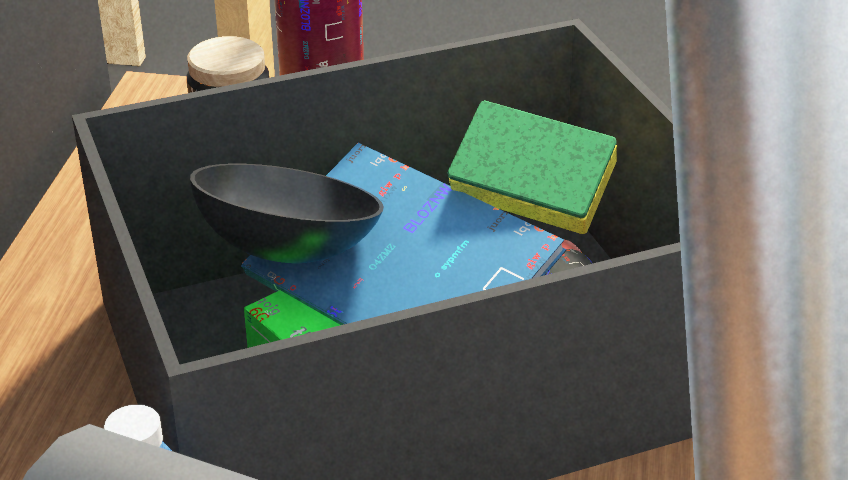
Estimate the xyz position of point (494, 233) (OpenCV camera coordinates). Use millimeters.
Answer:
(49, -4, 1019)

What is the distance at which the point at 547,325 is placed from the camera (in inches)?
35.84

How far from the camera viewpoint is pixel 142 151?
1.077m

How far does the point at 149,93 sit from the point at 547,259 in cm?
55.8

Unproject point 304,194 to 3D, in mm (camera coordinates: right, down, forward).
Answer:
(-87, -33, 1072)

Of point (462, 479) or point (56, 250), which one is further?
point (56, 250)

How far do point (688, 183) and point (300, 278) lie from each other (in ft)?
1.694

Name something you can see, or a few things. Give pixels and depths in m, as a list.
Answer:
- bowl (285, 201): 1.070 m

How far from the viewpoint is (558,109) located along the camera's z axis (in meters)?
1.198

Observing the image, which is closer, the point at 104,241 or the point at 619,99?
the point at 104,241

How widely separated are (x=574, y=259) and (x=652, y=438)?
152 millimetres

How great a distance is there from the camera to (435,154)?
1.177m

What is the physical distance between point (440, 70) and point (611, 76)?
131 millimetres

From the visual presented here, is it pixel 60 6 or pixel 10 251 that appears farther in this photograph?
pixel 60 6

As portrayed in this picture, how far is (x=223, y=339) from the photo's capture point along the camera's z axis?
110.8 centimetres

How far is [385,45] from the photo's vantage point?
3438mm

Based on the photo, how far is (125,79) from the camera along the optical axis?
1.427m

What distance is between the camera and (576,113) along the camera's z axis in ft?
3.900
